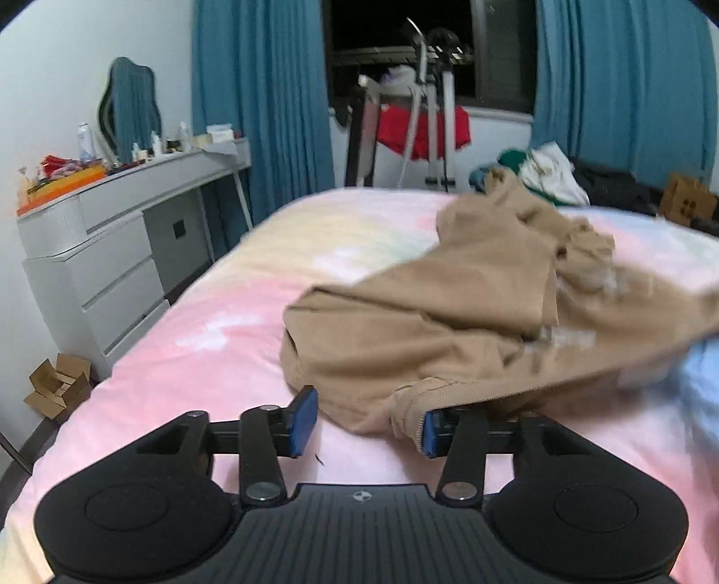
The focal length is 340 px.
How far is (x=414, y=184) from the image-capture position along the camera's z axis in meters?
1.490

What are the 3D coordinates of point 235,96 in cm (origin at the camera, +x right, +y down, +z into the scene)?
(-67.0, -117.0, 146.8)

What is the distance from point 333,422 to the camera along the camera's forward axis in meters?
0.185

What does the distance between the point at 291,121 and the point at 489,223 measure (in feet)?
5.289

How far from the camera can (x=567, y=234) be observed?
42.6 cm

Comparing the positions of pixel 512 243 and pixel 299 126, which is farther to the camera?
pixel 299 126

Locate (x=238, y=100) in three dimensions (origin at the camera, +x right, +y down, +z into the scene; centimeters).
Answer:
(-65.5, -115.5, 148.7)

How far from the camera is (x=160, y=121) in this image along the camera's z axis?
48.82 inches

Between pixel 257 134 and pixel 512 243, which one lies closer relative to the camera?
pixel 512 243

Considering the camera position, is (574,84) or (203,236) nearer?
(574,84)

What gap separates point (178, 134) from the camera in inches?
53.12

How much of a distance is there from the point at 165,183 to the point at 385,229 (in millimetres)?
982

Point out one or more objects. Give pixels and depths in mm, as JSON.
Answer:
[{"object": "tan hoodie", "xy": [449, 324], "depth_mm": 219}, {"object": "drying rack", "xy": [427, 112], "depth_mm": 1100}, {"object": "bed", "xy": [215, 341], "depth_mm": 275}, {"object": "grey dresser", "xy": [112, 251], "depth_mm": 809}]

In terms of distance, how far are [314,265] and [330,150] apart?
1.431 m

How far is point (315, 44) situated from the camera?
127.5 centimetres

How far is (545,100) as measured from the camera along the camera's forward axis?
1.191 metres

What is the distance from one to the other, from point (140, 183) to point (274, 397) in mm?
1051

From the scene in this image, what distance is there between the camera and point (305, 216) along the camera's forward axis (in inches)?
20.73
